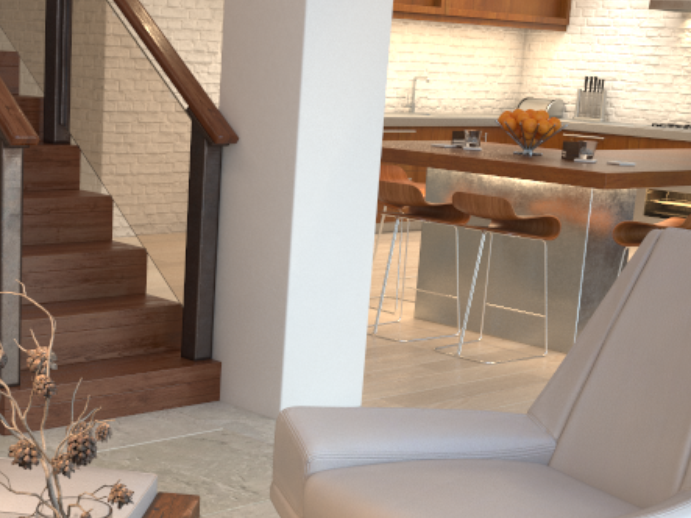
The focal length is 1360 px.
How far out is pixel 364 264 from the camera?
5.32m

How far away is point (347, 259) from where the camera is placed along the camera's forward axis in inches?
207

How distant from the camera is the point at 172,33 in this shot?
989 centimetres

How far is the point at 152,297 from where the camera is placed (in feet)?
18.3

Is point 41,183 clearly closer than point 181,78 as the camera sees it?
No

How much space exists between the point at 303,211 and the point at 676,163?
2.68m

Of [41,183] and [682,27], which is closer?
[41,183]

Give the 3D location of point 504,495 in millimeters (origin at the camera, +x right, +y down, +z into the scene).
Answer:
(348, 519, 2996)

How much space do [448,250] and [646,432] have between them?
4.12 m

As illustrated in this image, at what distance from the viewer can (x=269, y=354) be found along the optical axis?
5.14 meters

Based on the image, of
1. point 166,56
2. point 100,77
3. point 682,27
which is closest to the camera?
point 166,56

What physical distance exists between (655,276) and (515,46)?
9645mm

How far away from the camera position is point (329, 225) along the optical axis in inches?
203

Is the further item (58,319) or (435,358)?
(435,358)

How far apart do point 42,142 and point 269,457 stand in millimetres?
2066

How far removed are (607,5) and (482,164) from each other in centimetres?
609

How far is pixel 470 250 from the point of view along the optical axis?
23.4ft

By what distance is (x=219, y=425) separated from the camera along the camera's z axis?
16.4 ft

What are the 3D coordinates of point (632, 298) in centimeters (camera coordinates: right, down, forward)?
(68, 10, 332)

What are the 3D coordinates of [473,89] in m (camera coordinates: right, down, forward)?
(1.11, -1.47, 12.38)

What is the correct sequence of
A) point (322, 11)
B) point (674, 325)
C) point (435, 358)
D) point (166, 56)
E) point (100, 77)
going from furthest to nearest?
point (435, 358) → point (100, 77) → point (166, 56) → point (322, 11) → point (674, 325)

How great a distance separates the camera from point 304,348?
516 cm

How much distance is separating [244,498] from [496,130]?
7929 millimetres
